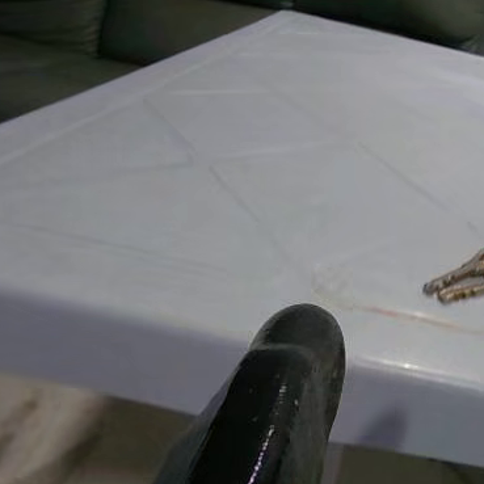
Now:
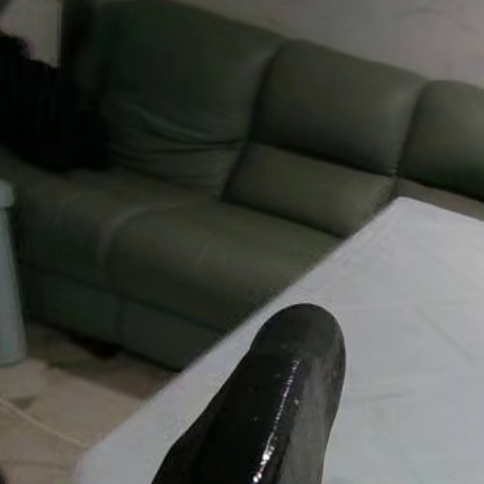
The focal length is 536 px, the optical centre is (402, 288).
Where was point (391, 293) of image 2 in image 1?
[253, 83]
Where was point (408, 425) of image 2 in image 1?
[247, 179]
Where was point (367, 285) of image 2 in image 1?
[224, 76]
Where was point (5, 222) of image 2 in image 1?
out of view
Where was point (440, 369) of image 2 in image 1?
[297, 138]
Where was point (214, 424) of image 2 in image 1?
on the gripper
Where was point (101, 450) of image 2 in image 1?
out of view
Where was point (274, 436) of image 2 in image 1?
on the gripper
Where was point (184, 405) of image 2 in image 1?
out of view
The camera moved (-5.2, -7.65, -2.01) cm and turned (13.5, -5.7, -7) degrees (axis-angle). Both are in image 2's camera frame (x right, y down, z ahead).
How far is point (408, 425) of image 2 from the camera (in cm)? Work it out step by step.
Match in image 1: (247, 179)
Lens distortion: small
Without the rotation = (247, 179) rotated by (-13.5, 5.7, 7) degrees = (312, 294)
Shift in y = 294 − 425 = -131 px
Pixels from centre = 294 − 288 = 6 px
Depth = (focal length × move down − pixels from centre × move ahead) ÷ shift = (536 × (-7.65) − 6 × (-2.01)) ÷ (-131) = (-4100.4 − (-12.06)) ÷ (-131) = -4088.34 ÷ (-131) = 31.2 cm
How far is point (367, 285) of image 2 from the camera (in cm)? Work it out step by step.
Match in image 1: (224, 76)
Lens distortion: small
Without the rotation = (224, 76) rotated by (-13.5, 5.7, 7) degrees = (308, 200)
Shift in y = 200 − 285 = -85 px
Pixels from centre = 200 − 288 = -88 px
Depth = (focal length × move down − pixels from centre × move ahead) ÷ shift = (536 × (-7.65) − (-88) × (-2.01)) ÷ (-85) = (-4100.4 − 176.88) ÷ (-85) = -4277.28 ÷ (-85) = 50.3 cm
